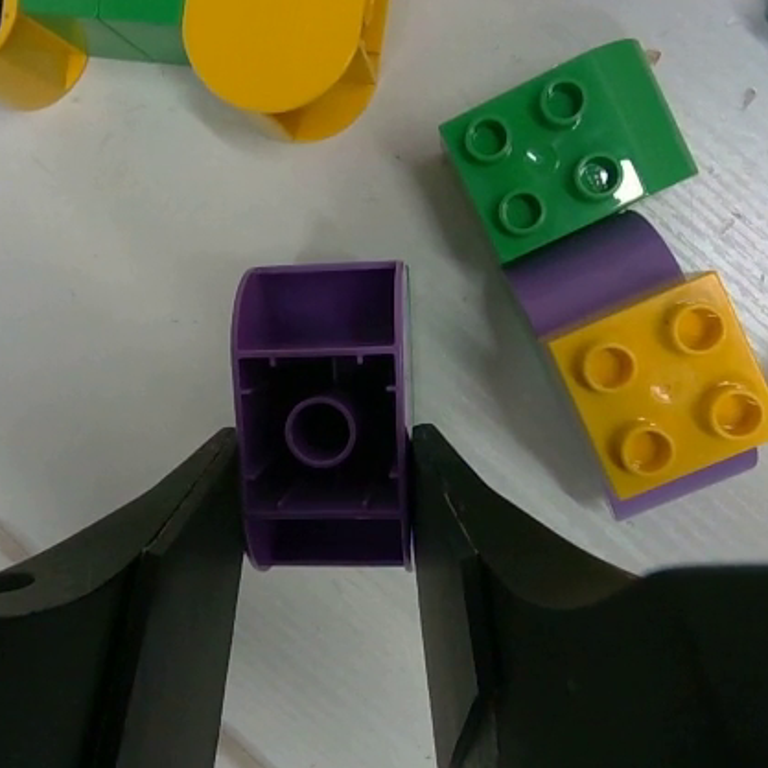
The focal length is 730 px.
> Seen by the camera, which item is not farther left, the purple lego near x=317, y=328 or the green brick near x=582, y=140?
the green brick
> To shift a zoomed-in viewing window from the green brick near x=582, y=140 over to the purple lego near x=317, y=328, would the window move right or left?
left
